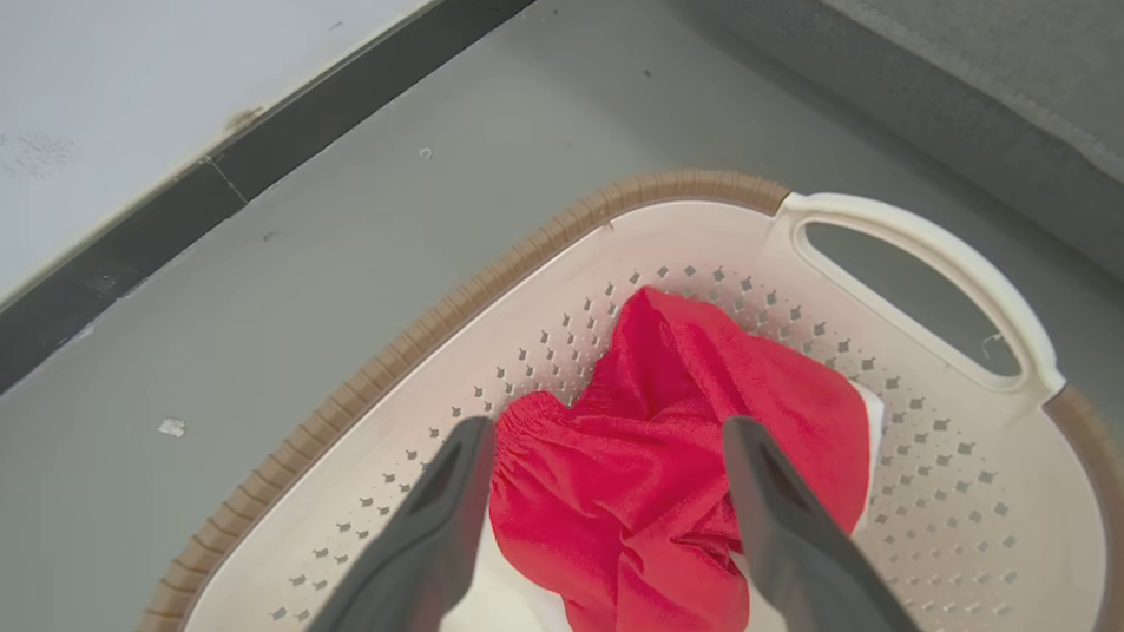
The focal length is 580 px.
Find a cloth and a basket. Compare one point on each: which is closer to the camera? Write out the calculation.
Cloth: at (613, 520), depth ≈ 24.1 cm
Basket: at (1001, 538), depth ≈ 21.5 cm
Compare the depths: 21.5 < 24.1
Answer: basket
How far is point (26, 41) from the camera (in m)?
0.254
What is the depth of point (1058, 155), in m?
0.285
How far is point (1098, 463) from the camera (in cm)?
18.0
